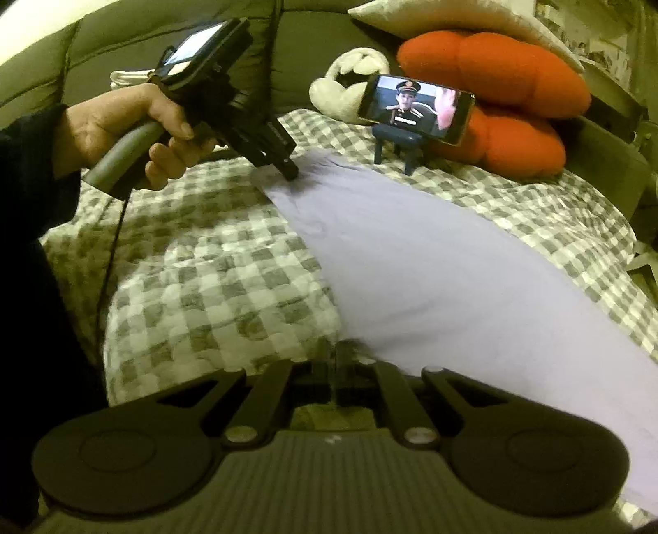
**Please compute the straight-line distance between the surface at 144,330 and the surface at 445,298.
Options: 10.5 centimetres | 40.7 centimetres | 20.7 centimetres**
20.7 centimetres

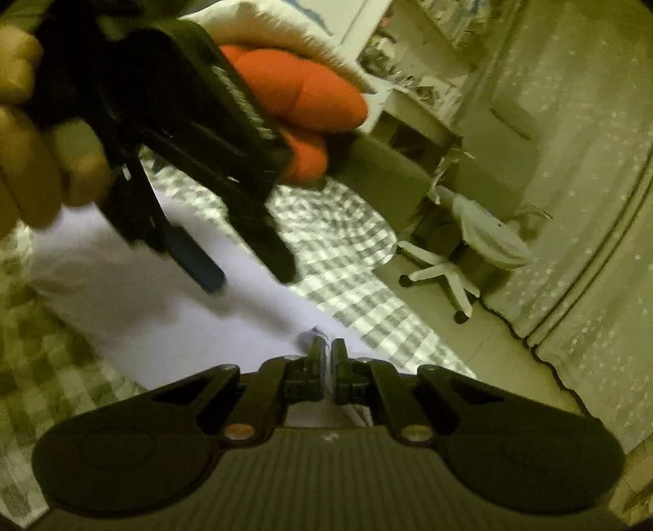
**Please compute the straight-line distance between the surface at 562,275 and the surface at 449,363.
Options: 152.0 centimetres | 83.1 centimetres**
152.0 centimetres

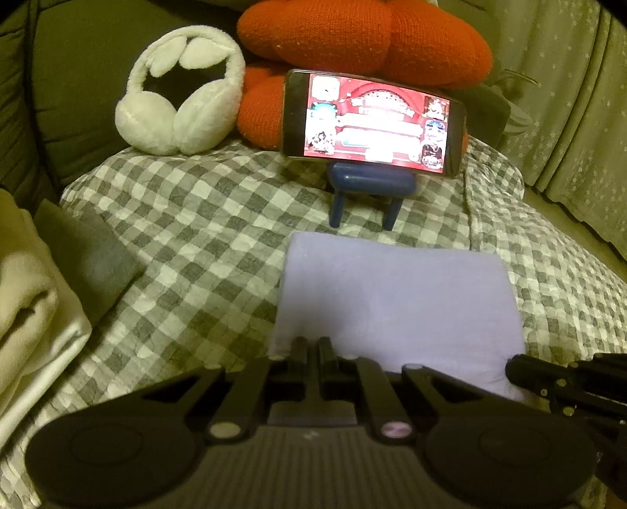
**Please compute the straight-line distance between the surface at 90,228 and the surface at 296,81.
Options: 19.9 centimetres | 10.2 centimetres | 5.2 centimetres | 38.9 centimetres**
19.9 centimetres

